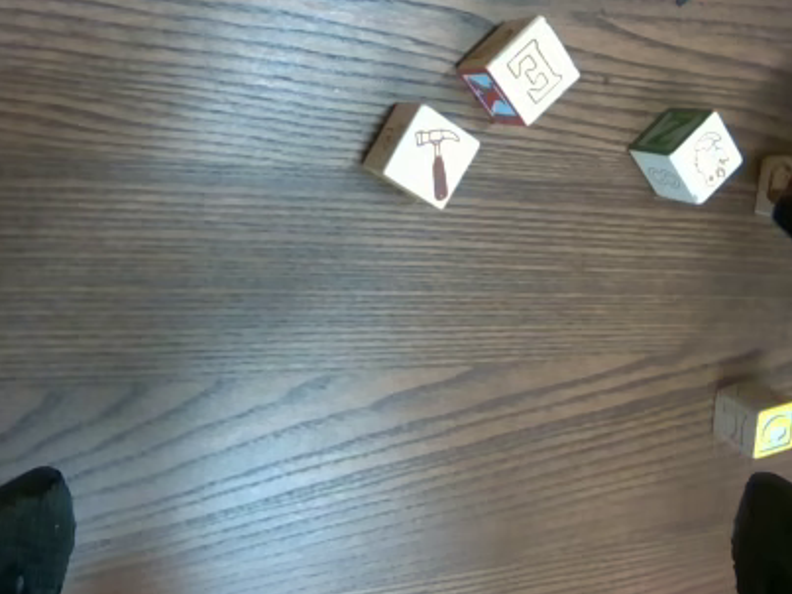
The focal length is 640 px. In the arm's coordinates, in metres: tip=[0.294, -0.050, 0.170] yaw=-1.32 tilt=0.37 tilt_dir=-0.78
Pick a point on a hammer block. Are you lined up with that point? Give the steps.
Hammer block: pixel (421, 152)
Where the gripper would land: (252, 250)
Error right in the picture ≈ 0.061 m
Error up in the picture ≈ 0.040 m
Picture right, in the arm's axes = (cos(yaw), sin(yaw)) = (cos(-1.32), sin(-1.32)) = (0.248, -0.969)
Picture up, in the arm's axes = (-sin(yaw), cos(yaw)) = (0.969, 0.248)
Move = error right * picture right + error up * picture up = 0.061 * (0.248, -0.969) + 0.040 * (0.969, 0.248) = (0.054, -0.049) m
New position = tip + move = (0.294, -0.050) + (0.054, -0.049) = (0.348, -0.099) m
Distance to move = sqrt(0.054^2 + (-0.049)^2) = 0.073 m
Lined up (within 0.02 m)? 0.073 >= 0.02, so no
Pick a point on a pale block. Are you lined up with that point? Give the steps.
Pale block: pixel (688, 156)
Where the gripper would land: (252, 250)
Error right in the picture ≈ 0.185 m
Error up in the picture ≈ 0.037 m
Picture right, in the arm's axes = (cos(yaw), sin(yaw)) = (cos(-1.32), sin(-1.32)) = (0.248, -0.969)
Picture up, in the arm's axes = (-sin(yaw), cos(yaw)) = (0.969, 0.248)
Move = error right * picture right + error up * picture up = 0.185 * (0.248, -0.969) + 0.037 * (0.969, 0.248) = (0.082, -0.170) m
New position = tip + move = (0.294, -0.050) + (0.082, -0.170) = (0.376, -0.220) m
Distance to move = sqrt(0.082^2 + (-0.170)^2) = 0.189 m
Lined up (within 0.02 m)? 0.189 >= 0.02, so no
